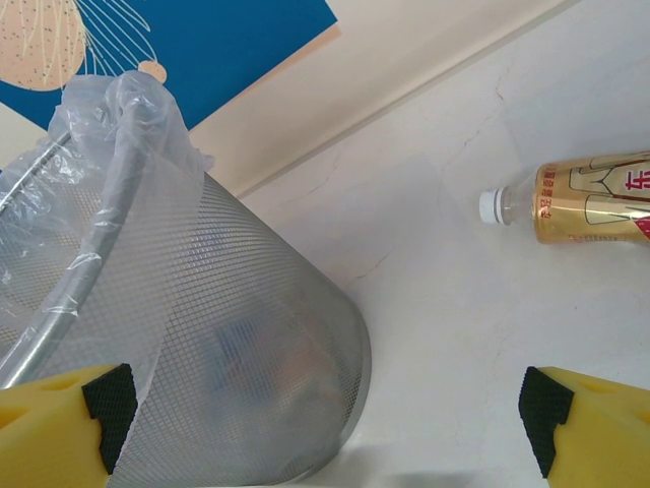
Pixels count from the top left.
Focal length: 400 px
What is the depth value of the brownish tea bottle seen at 600,198, in inches? No need to be exact.
=> 11 in.
How far from the camera would you say the bin seen at 234,366 is, in inches? No need to be exact.
=> 10 in.
Could you estimate how far the point at 368,81 is from the camera, in inches? No need to be exact.
=> 21 in.
Need depth of the point at 379,448 from the camera. [inches] No need to be exact.
=> 13 in.
Can you tell if the point at 295,136 is more than 60 in away from the camera? (Y/N)
=> N.
Distance of the brownish tea bottle seen at 600,198 relative to the bin seen at 234,366, in inches? No need to be exact.
=> 10 in.
